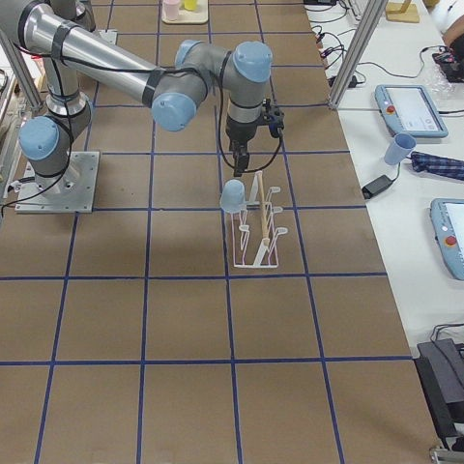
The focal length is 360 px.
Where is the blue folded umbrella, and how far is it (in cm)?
(454, 168), 130.6 cm
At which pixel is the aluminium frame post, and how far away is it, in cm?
(370, 21), 110.1 cm
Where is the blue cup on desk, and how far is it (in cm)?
(401, 144), 131.0 cm
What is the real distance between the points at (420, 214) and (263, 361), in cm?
80.0
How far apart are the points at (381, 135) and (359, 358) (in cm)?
93.3
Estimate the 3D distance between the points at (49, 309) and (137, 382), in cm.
32.6
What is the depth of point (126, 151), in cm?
130.9
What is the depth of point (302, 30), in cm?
168.1
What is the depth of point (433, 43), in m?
1.749
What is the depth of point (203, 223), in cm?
115.5
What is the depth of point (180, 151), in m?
1.306
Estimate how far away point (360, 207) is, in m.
1.182
